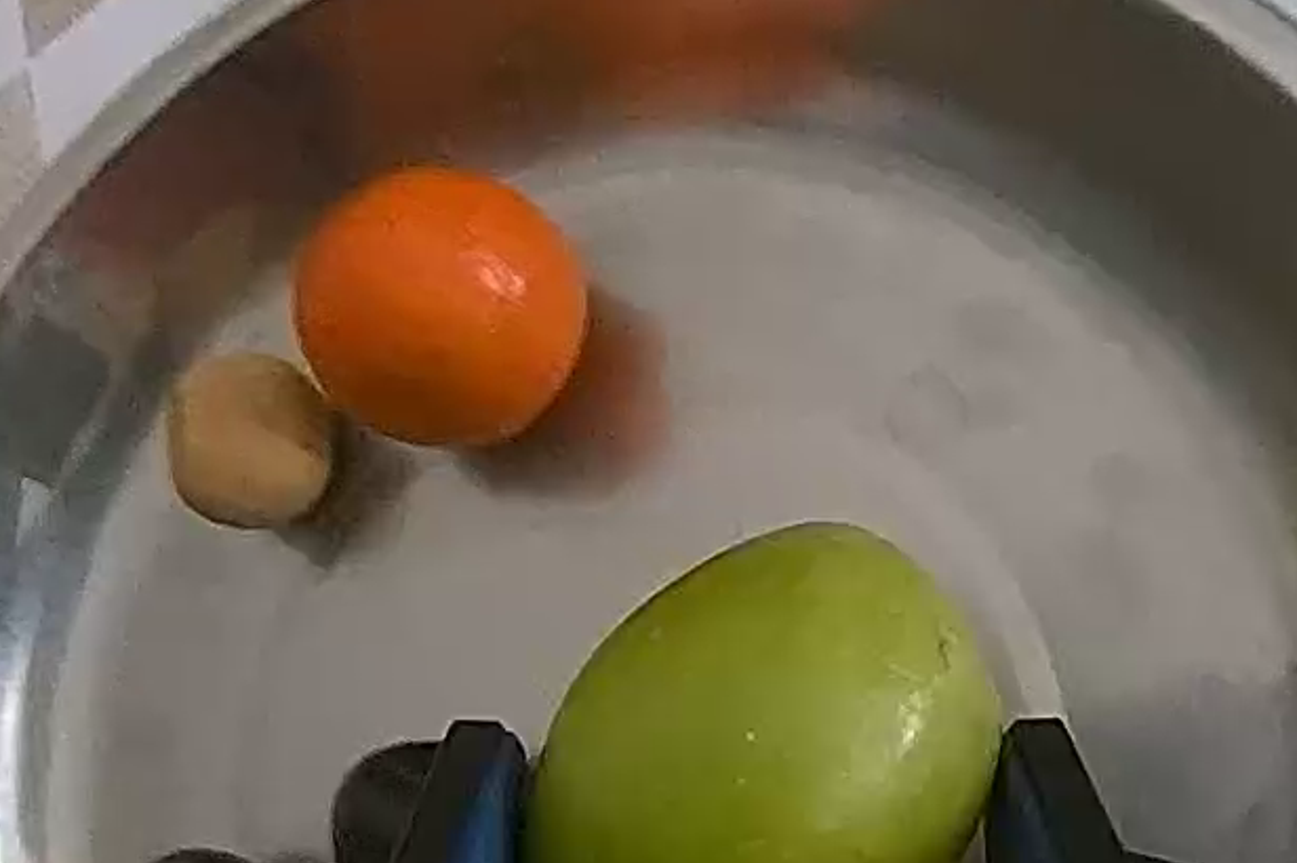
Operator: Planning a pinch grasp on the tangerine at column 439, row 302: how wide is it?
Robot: 0.04 m or so.
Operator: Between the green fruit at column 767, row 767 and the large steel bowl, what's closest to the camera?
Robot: Looks like the green fruit.
